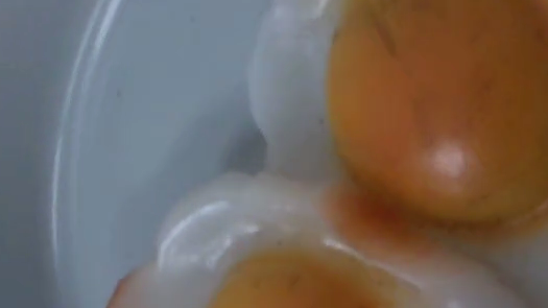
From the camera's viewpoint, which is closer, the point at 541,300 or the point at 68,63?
the point at 541,300

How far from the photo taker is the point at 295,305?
135mm

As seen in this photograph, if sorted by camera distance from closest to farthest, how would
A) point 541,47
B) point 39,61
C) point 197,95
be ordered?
point 541,47, point 197,95, point 39,61

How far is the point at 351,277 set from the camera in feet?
0.440

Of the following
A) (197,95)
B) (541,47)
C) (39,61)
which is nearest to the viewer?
(541,47)

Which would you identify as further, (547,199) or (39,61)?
(39,61)

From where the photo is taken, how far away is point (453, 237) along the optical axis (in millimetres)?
131

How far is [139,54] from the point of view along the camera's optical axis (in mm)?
170

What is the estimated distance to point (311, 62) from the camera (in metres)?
0.140

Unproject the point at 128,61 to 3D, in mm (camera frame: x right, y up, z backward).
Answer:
(-26, 17, -172)

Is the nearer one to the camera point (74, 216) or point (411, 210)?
point (411, 210)

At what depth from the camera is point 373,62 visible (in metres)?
0.129

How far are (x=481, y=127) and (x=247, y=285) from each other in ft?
0.136

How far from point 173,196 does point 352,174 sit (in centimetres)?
4.7

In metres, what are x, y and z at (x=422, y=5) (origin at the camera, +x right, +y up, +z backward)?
(0.019, 0.019, -0.126)

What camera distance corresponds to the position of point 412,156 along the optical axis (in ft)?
0.417

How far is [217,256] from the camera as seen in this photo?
0.477 ft

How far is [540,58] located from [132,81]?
0.078 meters

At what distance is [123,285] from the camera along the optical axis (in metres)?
0.158

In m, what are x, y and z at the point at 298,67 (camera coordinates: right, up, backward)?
(0.003, 0.013, -0.141)

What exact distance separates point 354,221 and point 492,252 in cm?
1.9

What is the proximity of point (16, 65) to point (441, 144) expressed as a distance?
9.7 centimetres
